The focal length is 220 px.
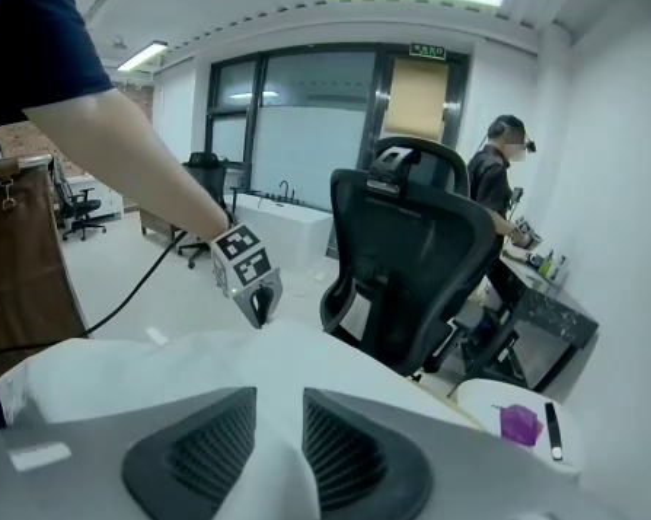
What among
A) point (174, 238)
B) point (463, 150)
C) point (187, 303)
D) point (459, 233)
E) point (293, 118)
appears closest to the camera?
point (459, 233)

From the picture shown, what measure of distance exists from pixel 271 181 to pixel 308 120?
93.8 cm

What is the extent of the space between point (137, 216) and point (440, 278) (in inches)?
170.56

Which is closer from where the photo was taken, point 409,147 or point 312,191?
point 409,147

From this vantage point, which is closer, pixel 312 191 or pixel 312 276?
pixel 312 276

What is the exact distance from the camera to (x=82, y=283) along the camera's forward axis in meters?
1.241

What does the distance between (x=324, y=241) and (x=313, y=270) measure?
16.75 inches

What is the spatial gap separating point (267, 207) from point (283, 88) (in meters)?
1.679

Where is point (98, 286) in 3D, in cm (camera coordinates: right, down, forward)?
(-195.8, 18.6, 128.7)

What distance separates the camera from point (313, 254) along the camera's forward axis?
2.480 metres

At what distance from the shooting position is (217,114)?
289.3cm

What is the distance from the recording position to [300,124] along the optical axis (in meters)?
2.586

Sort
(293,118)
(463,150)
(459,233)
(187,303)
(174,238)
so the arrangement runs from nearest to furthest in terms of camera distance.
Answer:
1. (459,233)
2. (187,303)
3. (463,150)
4. (174,238)
5. (293,118)

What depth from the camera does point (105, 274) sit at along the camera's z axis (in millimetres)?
1446

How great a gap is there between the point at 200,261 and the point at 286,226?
96.7 centimetres

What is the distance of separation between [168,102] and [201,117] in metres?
0.815

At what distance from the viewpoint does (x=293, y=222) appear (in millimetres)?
2122

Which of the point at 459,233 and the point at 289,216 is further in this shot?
the point at 289,216

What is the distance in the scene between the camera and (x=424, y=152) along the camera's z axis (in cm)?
52.5

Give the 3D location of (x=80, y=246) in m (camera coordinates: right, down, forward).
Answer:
(-3.001, -0.256, 1.727)

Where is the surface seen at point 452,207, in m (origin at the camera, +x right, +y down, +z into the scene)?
(0.278, -0.116, 0.463)

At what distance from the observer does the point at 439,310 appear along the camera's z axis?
606 mm

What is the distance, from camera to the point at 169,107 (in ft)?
9.075
